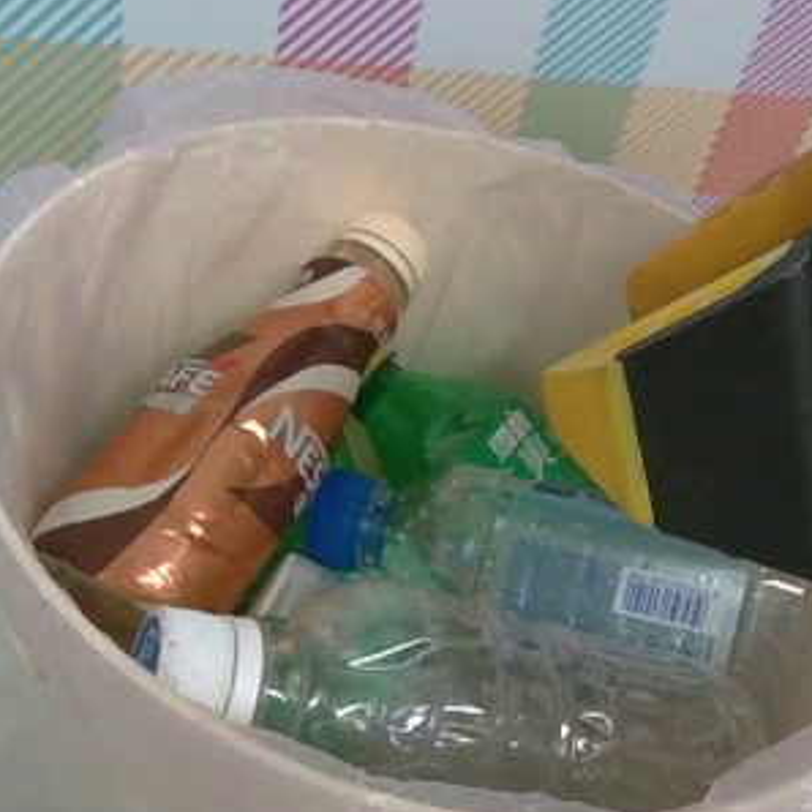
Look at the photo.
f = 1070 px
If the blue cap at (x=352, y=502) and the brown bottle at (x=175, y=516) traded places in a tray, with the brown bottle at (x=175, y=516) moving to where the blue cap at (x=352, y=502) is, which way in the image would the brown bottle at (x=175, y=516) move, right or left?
Right.
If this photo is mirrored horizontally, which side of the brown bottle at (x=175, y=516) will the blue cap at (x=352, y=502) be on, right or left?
Left.
